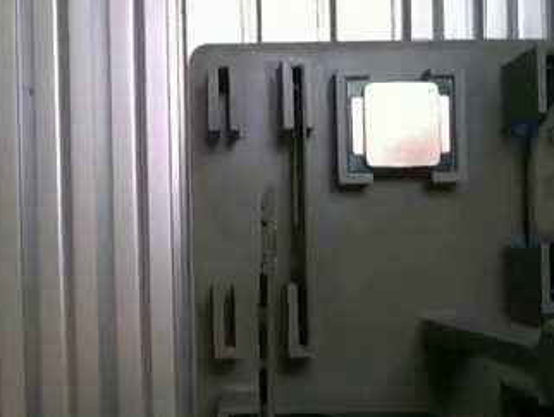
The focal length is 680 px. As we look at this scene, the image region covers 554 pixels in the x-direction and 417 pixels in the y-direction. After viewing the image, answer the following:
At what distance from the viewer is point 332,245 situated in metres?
0.354

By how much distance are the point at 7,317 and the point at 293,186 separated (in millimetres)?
163

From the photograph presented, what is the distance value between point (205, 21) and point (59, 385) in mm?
206

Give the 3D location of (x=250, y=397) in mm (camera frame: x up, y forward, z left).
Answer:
(-94, 330, 13)

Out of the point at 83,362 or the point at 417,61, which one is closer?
the point at 83,362

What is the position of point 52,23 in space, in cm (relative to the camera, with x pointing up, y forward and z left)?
(9.7, 35.8, 11.9)

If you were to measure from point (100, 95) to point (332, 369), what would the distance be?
188 mm

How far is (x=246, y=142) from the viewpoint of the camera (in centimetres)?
35.6

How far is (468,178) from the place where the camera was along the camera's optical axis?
36.6 centimetres

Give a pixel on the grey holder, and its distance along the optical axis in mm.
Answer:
(381, 295), 354 mm

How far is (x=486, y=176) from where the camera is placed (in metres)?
0.367

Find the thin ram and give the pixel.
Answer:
(264, 314)

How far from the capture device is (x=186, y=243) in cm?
35.3

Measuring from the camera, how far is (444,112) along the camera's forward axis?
356 mm

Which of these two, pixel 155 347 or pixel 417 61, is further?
pixel 417 61

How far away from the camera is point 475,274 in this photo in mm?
361

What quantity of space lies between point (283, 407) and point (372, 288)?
0.251 feet

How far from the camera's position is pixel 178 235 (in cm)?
35.3
